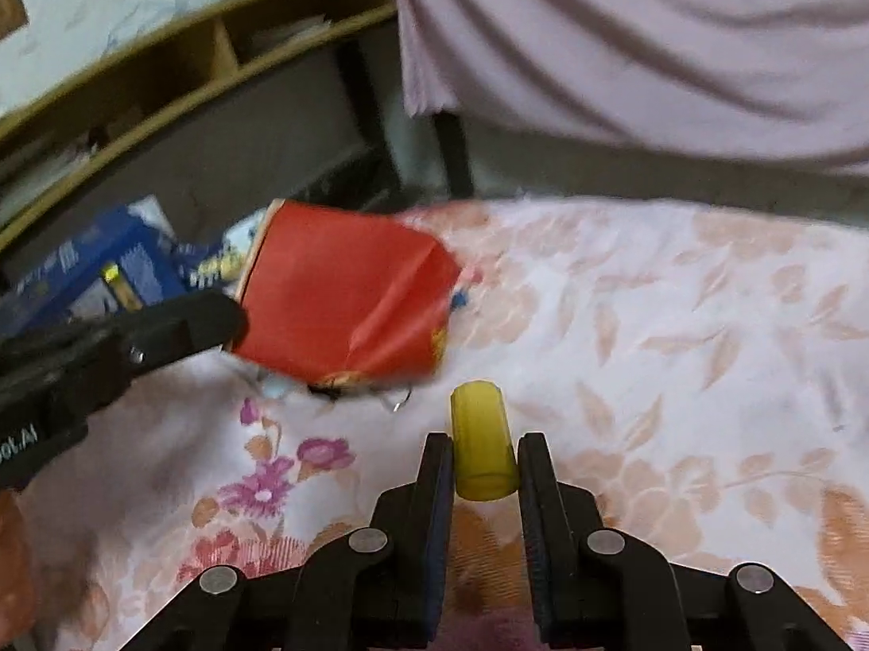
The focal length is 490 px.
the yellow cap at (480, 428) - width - 0.014 m
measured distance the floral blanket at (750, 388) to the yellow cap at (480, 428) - 0.119 m
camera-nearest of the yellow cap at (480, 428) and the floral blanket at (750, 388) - the yellow cap
